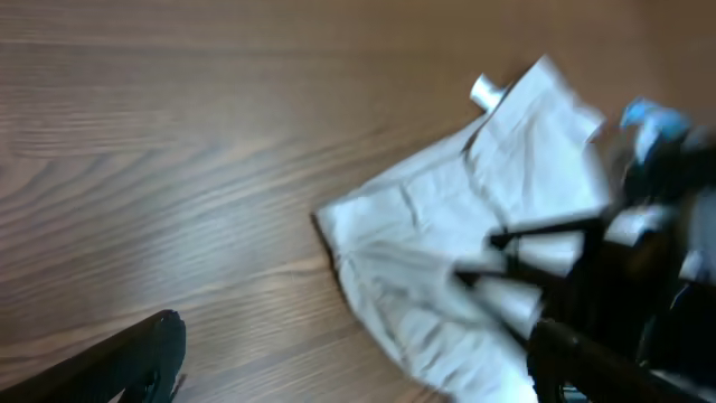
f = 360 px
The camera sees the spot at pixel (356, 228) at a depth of 37 cm.
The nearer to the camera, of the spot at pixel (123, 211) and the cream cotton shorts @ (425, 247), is the spot at pixel (123, 211).
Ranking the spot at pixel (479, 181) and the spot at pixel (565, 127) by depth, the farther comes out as the spot at pixel (565, 127).
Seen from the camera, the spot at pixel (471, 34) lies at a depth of 50 cm.
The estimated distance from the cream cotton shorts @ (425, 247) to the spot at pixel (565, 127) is 35 cm.
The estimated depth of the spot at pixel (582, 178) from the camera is 58 cm.
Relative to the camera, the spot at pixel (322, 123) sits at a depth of 37 cm.
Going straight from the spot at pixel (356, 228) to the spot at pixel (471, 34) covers 33 cm.
